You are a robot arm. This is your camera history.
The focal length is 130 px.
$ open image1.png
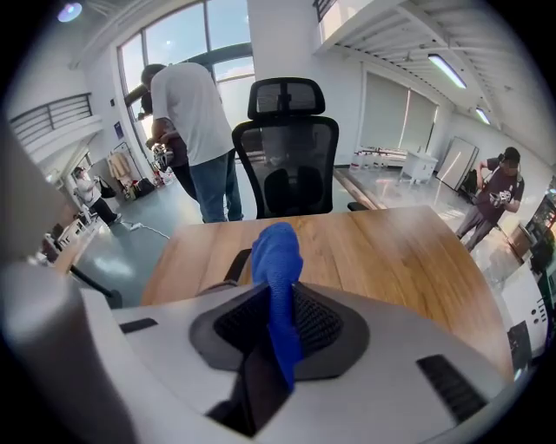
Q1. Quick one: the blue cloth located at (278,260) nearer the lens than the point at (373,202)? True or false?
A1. True

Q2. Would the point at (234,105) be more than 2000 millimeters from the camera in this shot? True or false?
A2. True

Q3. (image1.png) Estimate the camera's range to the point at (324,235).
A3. Approx. 333 millimeters

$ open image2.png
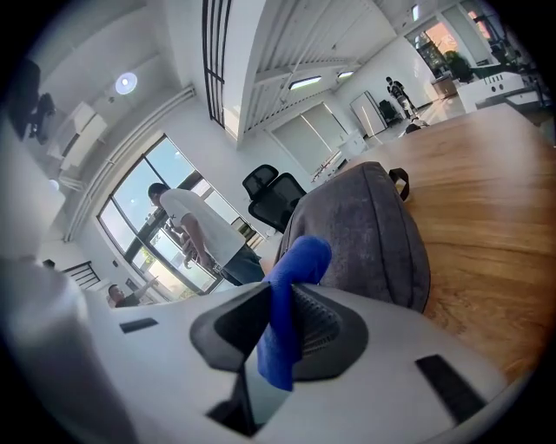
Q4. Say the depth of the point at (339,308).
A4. Approx. 62 millimeters

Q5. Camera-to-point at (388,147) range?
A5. Approx. 541 millimeters

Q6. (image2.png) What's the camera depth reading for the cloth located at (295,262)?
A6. Approx. 112 millimeters

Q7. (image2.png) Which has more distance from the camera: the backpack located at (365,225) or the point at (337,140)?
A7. The point at (337,140)

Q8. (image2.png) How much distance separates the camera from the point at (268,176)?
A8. Approx. 1133 millimeters

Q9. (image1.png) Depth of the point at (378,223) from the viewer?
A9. Approx. 343 millimeters

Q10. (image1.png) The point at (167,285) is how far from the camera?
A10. Approx. 242 millimeters

